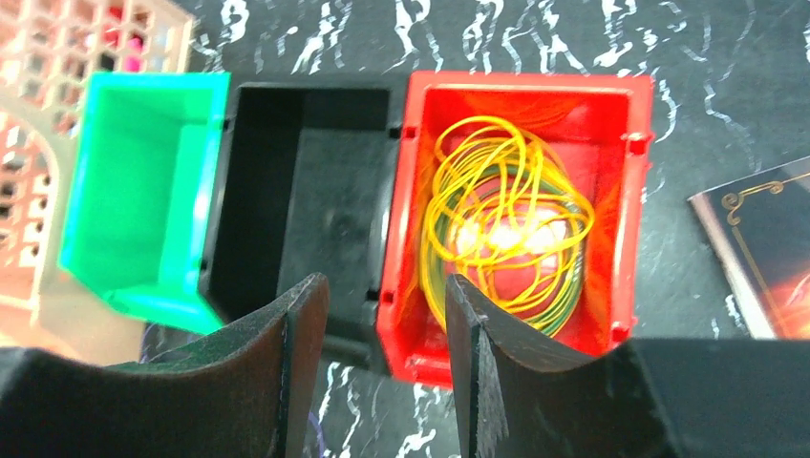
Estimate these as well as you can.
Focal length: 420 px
From the spot where the gripper fingertips meet, where is the dark book? I want three numbers in inches, along the camera axes x right, y down, z forward.
Answer:
(7.9, -1.2, 3.1)
